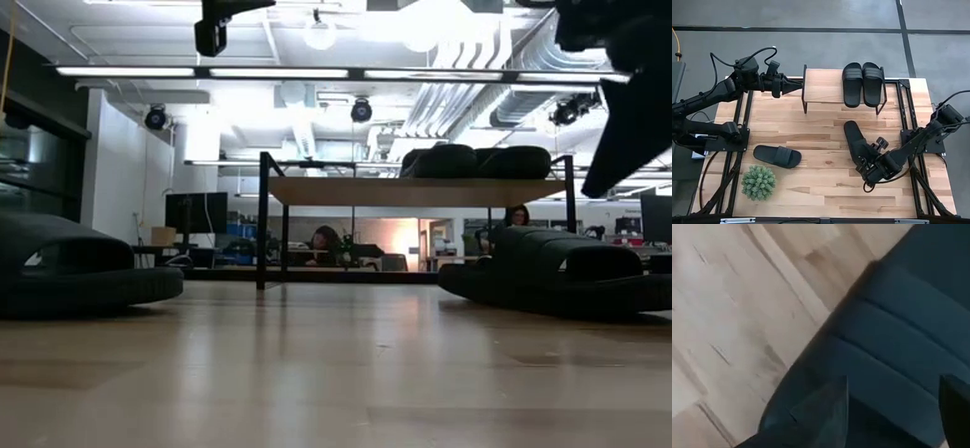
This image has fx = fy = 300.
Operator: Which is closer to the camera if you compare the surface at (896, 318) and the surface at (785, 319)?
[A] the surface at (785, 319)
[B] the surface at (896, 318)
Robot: [B] the surface at (896, 318)
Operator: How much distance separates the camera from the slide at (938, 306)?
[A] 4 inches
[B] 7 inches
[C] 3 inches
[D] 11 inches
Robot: [B] 7 inches
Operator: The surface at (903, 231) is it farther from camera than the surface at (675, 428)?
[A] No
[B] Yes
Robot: [B] Yes
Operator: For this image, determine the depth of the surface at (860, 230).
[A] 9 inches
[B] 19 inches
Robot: [A] 9 inches
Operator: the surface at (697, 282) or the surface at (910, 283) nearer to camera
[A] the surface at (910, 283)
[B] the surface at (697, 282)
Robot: [A] the surface at (910, 283)
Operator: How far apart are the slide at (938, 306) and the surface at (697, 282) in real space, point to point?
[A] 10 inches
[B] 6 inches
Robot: [B] 6 inches
